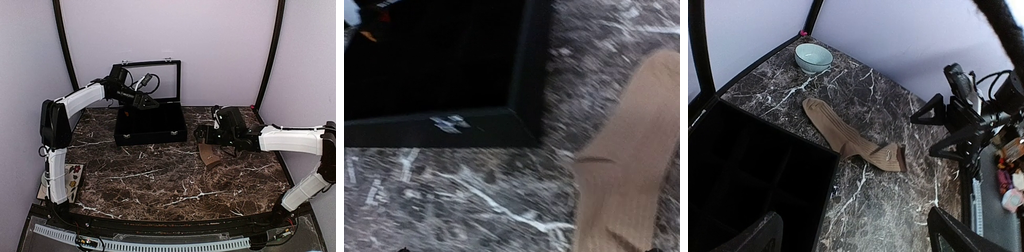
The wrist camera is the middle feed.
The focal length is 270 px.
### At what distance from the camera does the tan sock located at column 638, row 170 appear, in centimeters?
Somewhere near 22.5 centimeters.

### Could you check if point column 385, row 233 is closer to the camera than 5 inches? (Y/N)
N

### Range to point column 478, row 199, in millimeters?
Roughly 273 millimeters from the viewpoint.

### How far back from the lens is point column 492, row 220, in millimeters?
Its depth is about 258 millimeters.

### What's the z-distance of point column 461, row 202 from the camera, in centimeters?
Maybe 27.9 centimeters.

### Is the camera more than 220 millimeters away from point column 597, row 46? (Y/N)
Y

